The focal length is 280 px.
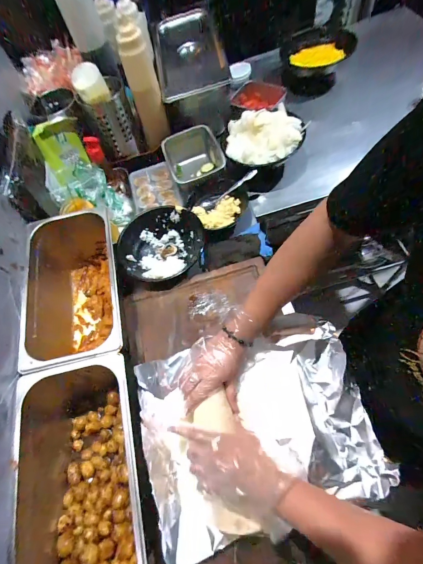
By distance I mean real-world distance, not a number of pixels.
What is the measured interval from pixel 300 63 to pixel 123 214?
0.609m

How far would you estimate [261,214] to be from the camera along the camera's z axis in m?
0.712

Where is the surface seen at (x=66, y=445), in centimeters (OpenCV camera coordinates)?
(-25.7, 29.2, 46.2)

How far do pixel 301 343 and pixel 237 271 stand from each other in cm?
19.1

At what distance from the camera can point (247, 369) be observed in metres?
0.492

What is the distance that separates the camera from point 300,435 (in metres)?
0.425

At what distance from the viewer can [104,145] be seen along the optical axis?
28.66 inches

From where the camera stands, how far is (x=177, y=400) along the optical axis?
48.2 cm

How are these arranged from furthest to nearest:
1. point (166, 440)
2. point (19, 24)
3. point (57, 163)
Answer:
point (19, 24), point (57, 163), point (166, 440)

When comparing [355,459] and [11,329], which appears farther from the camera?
[11,329]

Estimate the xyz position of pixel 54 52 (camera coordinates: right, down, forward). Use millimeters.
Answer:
(-440, -632, 839)

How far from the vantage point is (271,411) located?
45.7cm

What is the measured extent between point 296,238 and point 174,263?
297 mm

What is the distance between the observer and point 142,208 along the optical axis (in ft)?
2.499

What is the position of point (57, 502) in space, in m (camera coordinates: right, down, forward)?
(-0.243, 0.350, 0.401)

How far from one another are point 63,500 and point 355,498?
0.438 m

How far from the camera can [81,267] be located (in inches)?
26.13

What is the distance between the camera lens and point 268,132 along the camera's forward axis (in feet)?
2.399

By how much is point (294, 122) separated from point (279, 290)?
50.2 cm

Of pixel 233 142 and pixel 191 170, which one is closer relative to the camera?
pixel 233 142

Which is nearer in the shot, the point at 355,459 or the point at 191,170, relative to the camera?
the point at 355,459

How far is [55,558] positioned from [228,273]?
1.756 ft

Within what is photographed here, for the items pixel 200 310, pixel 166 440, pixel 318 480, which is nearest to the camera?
pixel 318 480
